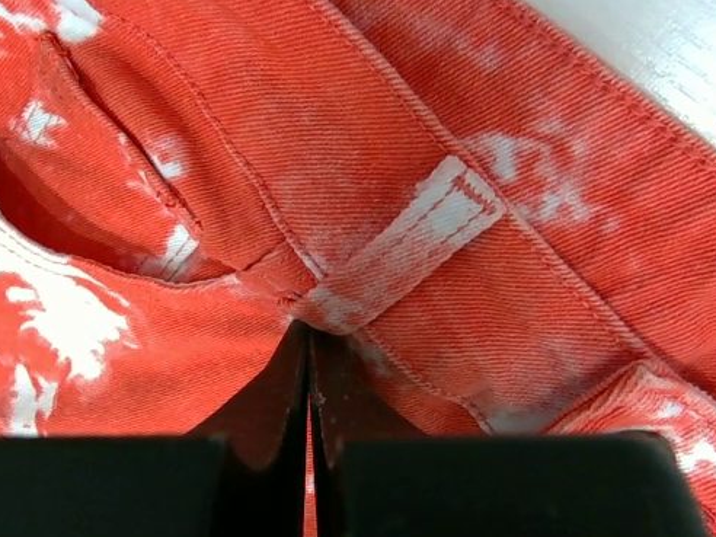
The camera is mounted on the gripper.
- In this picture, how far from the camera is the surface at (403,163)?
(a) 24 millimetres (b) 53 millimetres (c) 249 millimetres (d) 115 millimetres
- d
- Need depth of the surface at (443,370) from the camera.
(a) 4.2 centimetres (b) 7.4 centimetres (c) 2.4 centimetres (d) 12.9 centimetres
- d
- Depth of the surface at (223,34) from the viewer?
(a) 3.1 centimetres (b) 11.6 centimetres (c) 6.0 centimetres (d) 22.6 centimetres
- b
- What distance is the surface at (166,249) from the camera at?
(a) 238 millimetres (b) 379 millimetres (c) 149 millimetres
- c
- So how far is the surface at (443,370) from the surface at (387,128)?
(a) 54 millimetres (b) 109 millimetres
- a
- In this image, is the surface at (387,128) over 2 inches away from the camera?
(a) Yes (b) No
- a
